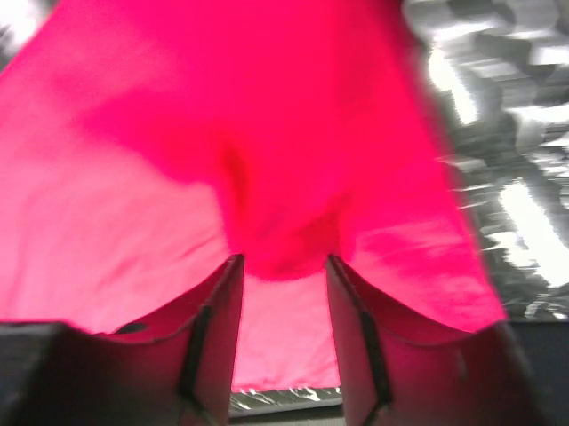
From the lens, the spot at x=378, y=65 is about 12 centimeters away.
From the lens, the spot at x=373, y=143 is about 14 centimeters away.
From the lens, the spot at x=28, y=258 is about 25 centimeters away.
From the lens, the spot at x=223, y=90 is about 14 centimeters away.
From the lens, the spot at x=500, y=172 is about 14 centimeters away.
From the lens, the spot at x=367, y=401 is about 8 centimeters away.
